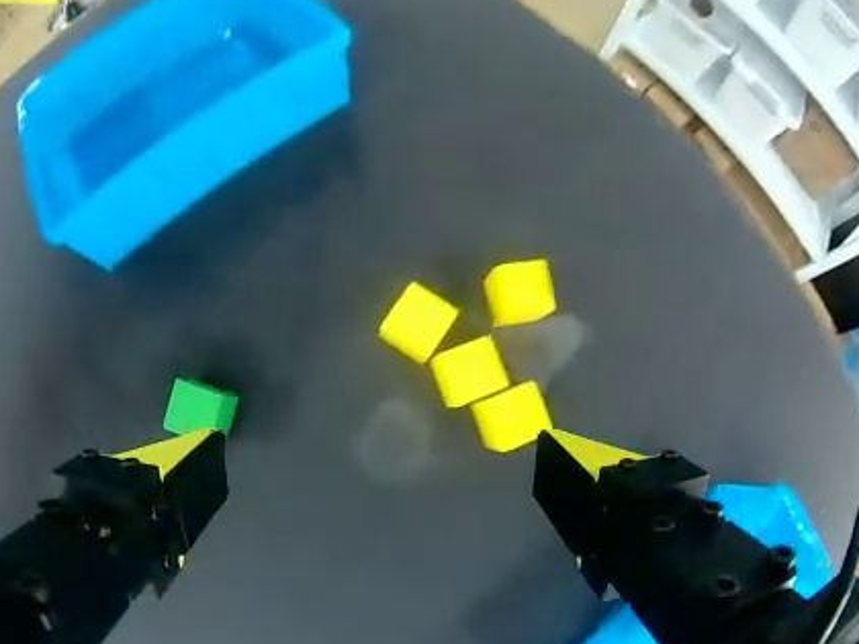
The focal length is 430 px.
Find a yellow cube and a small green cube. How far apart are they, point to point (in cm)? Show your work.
Yellow cube: at (420, 317), depth ≈ 22.2 cm
Small green cube: at (199, 405), depth ≈ 20.6 cm
Gap in the image plane ≈ 12.5 cm
Depth gap = 22.2 - 20.6 = 1.6 cm
Total distance = sqrt(gap in the image plane^2 + depth gap^2) = sqrt(12.5^2 + 1.6^2) = 12.6 cm
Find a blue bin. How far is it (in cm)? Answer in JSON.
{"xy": [225, 64], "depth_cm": 31.0}
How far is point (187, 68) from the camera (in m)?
0.309
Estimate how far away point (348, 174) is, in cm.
27.7
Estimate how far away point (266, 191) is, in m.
0.273
